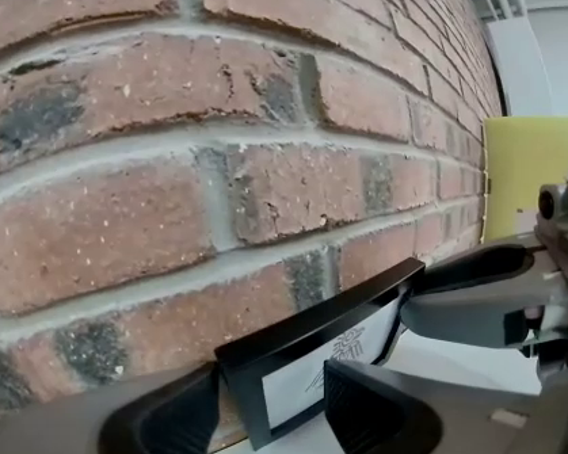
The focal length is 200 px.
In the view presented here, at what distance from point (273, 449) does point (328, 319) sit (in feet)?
0.38

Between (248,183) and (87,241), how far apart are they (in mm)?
73

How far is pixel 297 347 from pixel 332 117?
0.418 feet

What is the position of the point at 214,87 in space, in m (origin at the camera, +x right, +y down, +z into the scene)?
(-0.029, -0.064, 0.083)

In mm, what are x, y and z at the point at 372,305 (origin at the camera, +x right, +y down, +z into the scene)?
(49, 42, 102)

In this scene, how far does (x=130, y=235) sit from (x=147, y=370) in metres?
0.07

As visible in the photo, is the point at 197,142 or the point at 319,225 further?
the point at 319,225

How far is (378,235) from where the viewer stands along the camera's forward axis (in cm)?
15.4

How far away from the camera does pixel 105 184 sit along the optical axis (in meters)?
0.06

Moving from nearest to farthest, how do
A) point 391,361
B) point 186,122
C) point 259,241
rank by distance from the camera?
point 186,122, point 259,241, point 391,361

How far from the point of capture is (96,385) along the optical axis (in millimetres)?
57

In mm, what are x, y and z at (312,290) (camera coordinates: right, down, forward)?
(18, 39, 123)

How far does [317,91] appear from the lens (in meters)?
0.11

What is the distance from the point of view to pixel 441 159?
217 millimetres

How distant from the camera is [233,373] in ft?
0.21

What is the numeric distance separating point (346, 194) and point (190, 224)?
94 millimetres

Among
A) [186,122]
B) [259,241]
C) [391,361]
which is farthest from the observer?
[391,361]

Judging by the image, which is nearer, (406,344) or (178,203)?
(178,203)

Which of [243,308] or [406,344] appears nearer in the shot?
[243,308]

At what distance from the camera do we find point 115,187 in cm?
6.6

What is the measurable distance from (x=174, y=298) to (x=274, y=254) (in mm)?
54

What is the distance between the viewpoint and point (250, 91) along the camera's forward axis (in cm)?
9.1

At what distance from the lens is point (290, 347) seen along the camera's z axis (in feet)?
0.25
